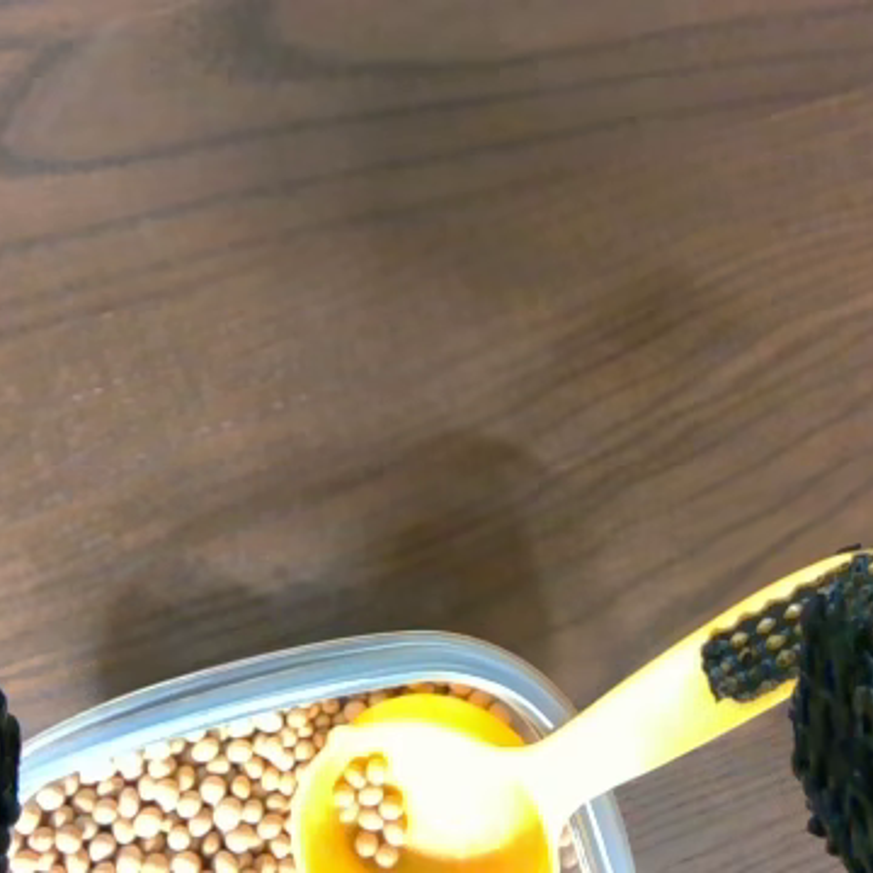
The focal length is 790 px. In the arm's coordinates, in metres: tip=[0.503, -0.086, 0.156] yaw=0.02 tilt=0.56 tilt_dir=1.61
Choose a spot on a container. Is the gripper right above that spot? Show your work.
Container: at (338, 668)
Where the gripper would land: (380, 633)
Offset right in the picture ~ -0.009 m
Offset up in the picture ~ -0.009 m
Picture right, in the arm's axes = (cos(yaw), sin(yaw)) = (cos(0.02), sin(0.02)) = (1.000, 0.020)
Picture up, in the arm's axes = (-sin(yaw), cos(yaw)) = (-0.020, 1.000)
Move = offset right * picture right + offset up * picture up = -0.009 * (1.000, 0.020) + (-0.009) * (-0.020, 1.000) = (-0.009, -0.009) m
New position = tip + move = (0.503, -0.086) + (-0.009, -0.009) = (0.494, -0.095) m
Distance to move = sqrt((-0.009)**2 + (-0.009)**2) = 0.013 m
Lined up (within 0.02 m)? 0.013 < 0.02, so yes
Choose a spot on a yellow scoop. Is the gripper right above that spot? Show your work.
Yellow scoop: at (493, 789)
Where the gripper would land: (380, 633)
Offset right in the picture ~ 0.026 m
Offset up in the picture ~ -0.035 m
Picture right, in the arm's axes = (cos(yaw), sin(yaw)) = (cos(0.02), sin(0.02)) = (1.000, 0.020)
Picture up, in the arm's axes = (-sin(yaw), cos(yaw)) = (-0.020, 1.000)
Move = offset right * picture right + offset up * picture up = 0.026 * (1.000, 0.020) + (-0.035) * (-0.020, 1.000) = (0.027, -0.034) m
New position = tip + move = (0.503, -0.086) + (0.027, -0.034) = (0.530, -0.120) m
Distance to move = sqrt(0.027**2 + (-0.034)**2) = 0.043 m
Lined up (within 0.02 m)? 0.043 >= 0.02, so no
